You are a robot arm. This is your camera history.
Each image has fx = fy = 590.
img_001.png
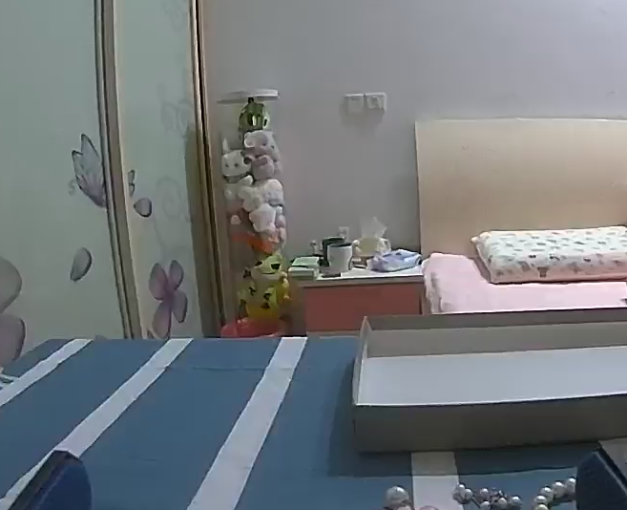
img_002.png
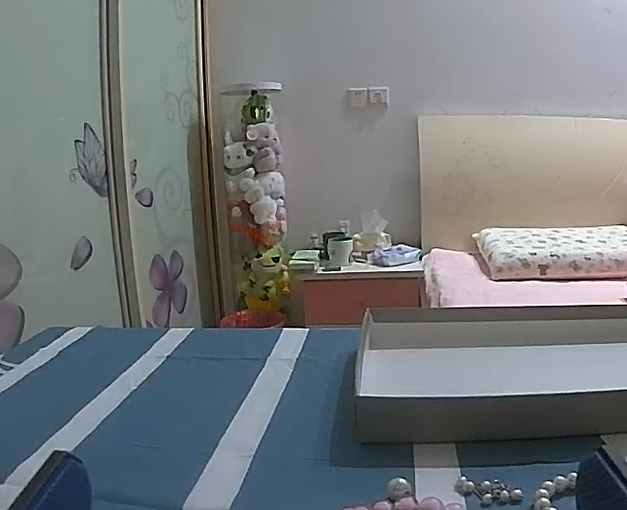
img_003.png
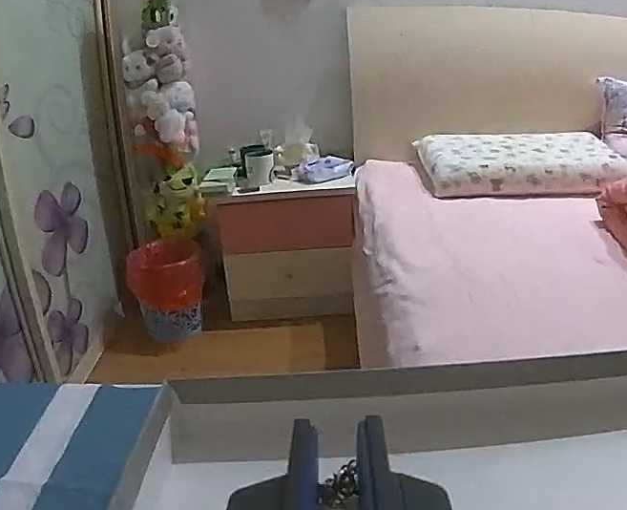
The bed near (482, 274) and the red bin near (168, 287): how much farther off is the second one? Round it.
Around 63 centimetres
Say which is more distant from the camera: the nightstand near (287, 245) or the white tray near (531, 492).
The nightstand
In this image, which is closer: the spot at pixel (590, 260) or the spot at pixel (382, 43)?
The spot at pixel (590, 260)
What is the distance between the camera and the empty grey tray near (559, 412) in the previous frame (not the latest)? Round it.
Around 35 centimetres
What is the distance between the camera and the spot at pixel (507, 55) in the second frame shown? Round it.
Around 225 centimetres
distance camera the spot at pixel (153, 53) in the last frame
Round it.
Around 182 centimetres
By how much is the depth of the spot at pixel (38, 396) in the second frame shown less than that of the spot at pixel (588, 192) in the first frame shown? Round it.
176 centimetres
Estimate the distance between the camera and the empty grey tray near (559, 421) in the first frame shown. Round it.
Around 35 centimetres
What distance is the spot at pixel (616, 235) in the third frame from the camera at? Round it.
Around 131 centimetres
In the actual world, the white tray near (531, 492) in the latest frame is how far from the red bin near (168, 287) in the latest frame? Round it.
Around 167 centimetres
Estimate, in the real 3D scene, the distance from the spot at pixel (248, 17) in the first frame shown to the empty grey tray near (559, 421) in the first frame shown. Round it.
Around 235 centimetres
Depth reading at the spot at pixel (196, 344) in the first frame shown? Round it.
Around 63 centimetres
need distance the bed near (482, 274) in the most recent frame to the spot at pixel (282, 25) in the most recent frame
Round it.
Around 125 centimetres
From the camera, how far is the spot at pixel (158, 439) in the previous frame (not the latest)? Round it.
Around 39 centimetres
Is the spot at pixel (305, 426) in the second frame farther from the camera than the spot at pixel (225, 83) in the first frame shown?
No
